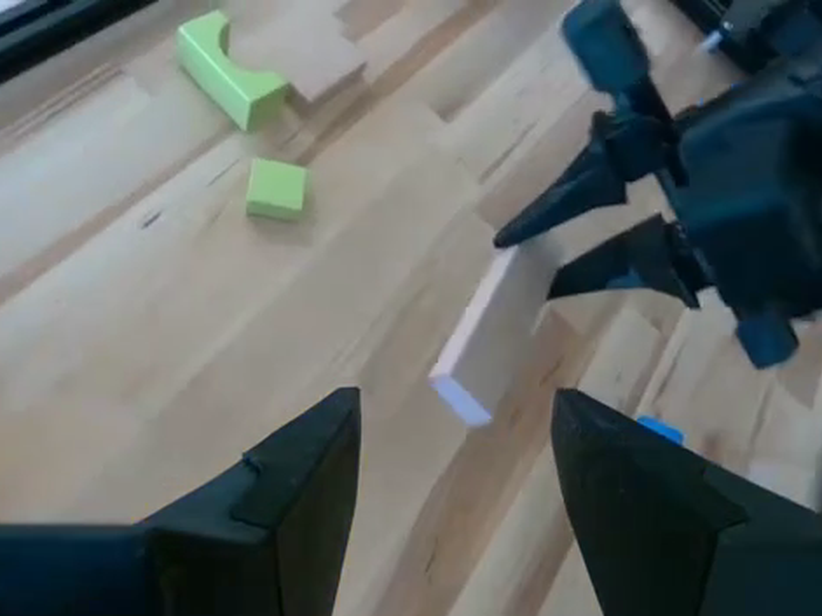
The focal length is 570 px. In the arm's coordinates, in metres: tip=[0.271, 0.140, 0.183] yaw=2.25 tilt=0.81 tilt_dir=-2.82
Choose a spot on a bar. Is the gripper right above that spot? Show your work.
Bar: at (484, 335)
Spot straight below the gripper: (297, 503)
Error right in the image ≈ 0.057 m
Error up in the image ≈ 0.061 m
Image right, in the arm's axes = (cos(yaw), sin(yaw)) = (cos(2.25), sin(2.25)) = (-0.628, 0.778)
Image up, in the arm's axes = (-sin(yaw), cos(yaw)) = (-0.778, -0.628)
Move = error right × image right + error up × image up = 0.057 × (-0.628, 0.778) + 0.061 × (-0.778, -0.628) = (-0.083, 0.006) m
Goal = tip + move = (0.271, 0.140) + (-0.083, 0.006) = (0.188, 0.146) m
Distance to move = √((-0.083)² + 0.006²) = 0.083 m
Lined up (within 0.02 m)? 0.083 ≥ 0.02, so no
